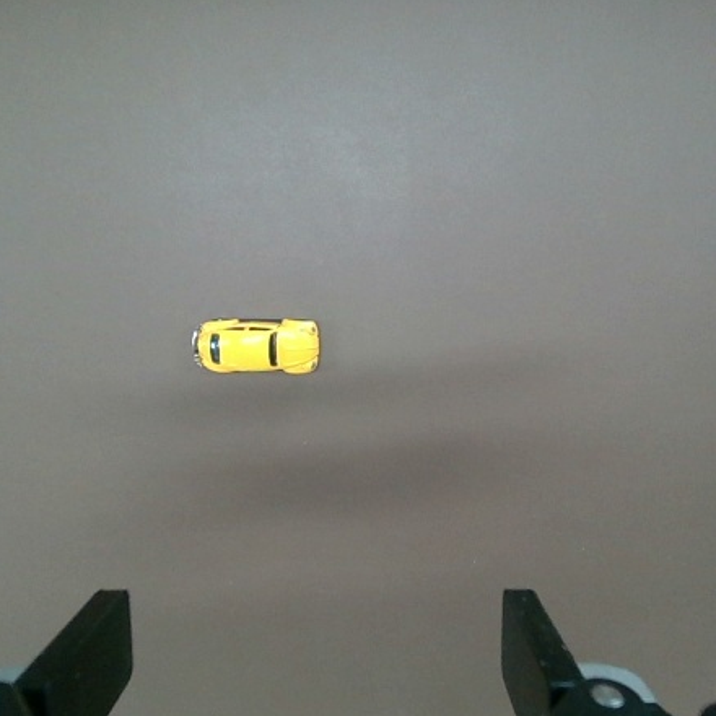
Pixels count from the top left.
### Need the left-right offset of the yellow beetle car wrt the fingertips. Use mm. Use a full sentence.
To line the gripper up with the yellow beetle car, it needs to move 95 millimeters to the left.

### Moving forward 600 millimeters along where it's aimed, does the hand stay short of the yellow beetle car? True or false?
False.

